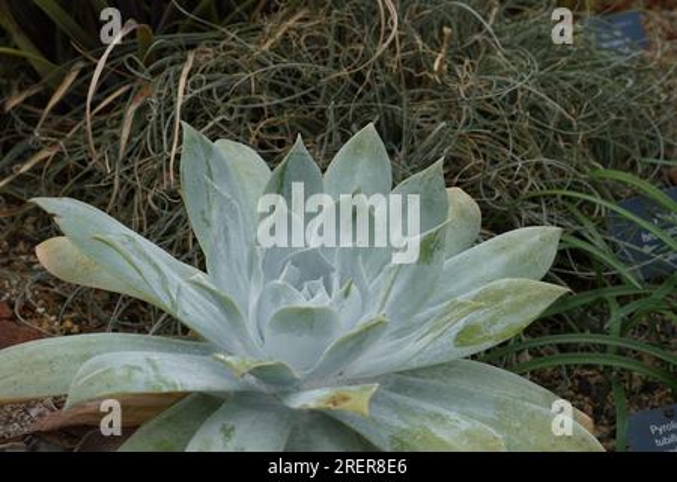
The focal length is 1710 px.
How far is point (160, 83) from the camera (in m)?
1.92
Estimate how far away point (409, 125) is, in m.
1.95
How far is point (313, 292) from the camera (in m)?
1.42
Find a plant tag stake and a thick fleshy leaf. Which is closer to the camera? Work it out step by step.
Plant tag stake: pixel (619, 32), depth ≈ 225.7 cm
Thick fleshy leaf: pixel (494, 404), depth ≈ 141.6 cm
Compare the depths: 141.6 < 225.7
Closer to the camera: thick fleshy leaf
